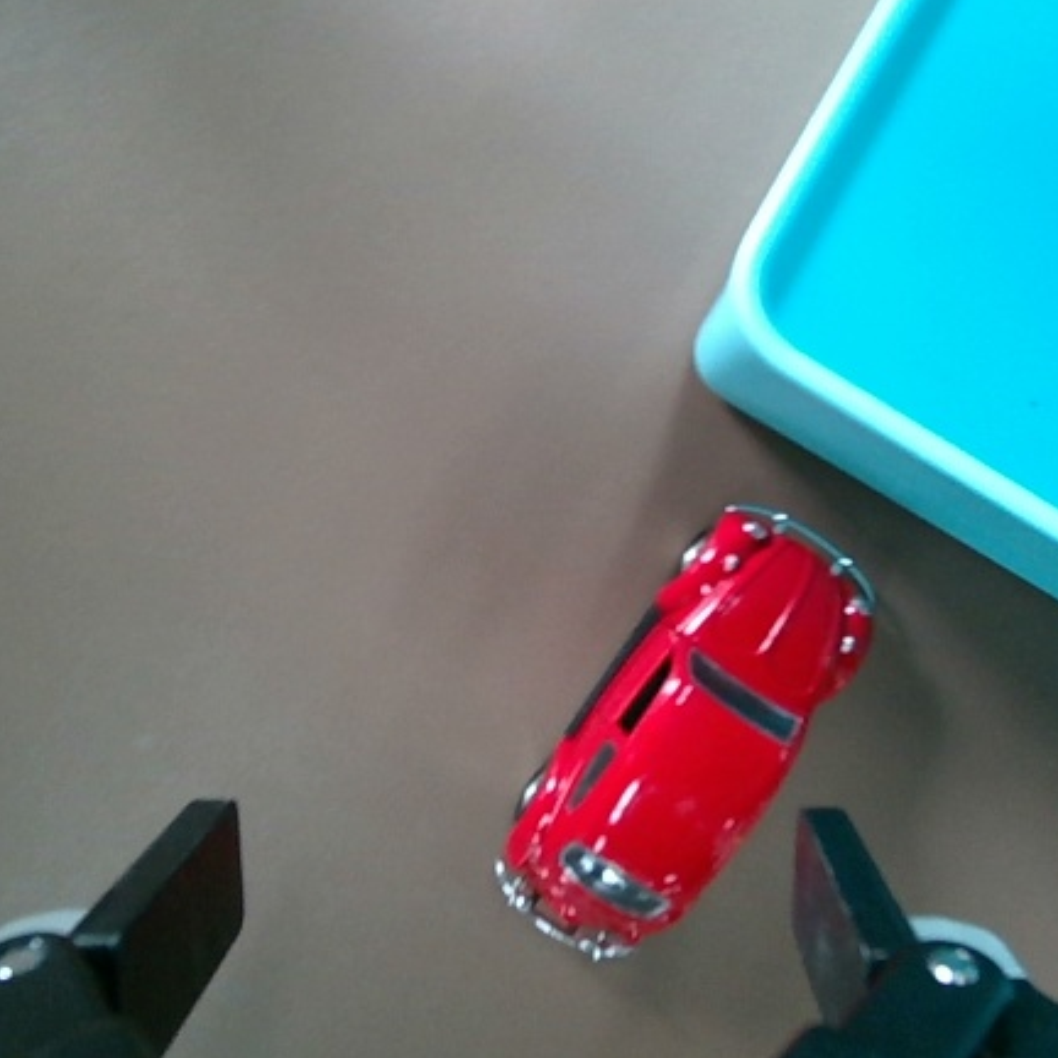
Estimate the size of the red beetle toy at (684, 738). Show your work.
True size ≈ 8.2 cm
Edges: (552, 934), (820, 539)
Size in pixels = √((820 − 552)² + (934 − 539)²) = 477 px
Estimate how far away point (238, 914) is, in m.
0.152
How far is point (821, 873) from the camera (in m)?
0.131
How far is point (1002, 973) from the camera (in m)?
0.104
